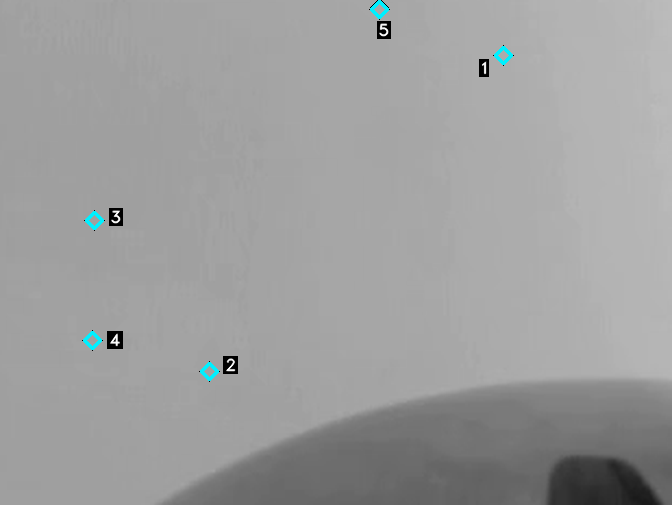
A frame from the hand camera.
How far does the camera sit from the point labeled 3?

415 millimeters

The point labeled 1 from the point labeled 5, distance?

55 millimeters

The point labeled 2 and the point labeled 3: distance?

64 millimeters

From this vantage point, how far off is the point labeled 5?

448 millimeters

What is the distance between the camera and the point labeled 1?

476 millimeters

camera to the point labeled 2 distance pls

437 millimeters

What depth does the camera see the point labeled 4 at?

418 millimeters

